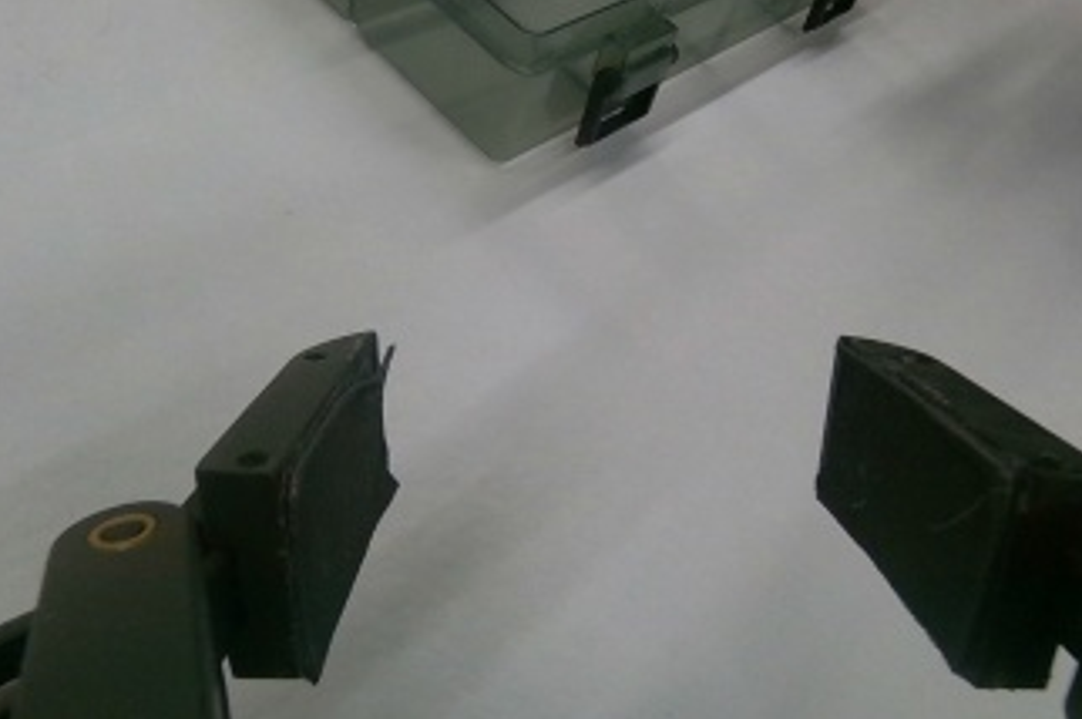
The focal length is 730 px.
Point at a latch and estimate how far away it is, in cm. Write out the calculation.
Location: (636, 58)
Endpoints: (587, 146), (660, 18)
Size in pixels = √((660 - 587)² + (146 - 18)²) = 147 px
True size ≈ 3.6 cm
Depth = focal length · true size / size in pixels = 730 · 3.6 / 147 = 17.9 cm
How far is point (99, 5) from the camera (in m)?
0.192
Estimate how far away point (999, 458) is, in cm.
6.9
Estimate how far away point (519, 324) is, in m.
0.173
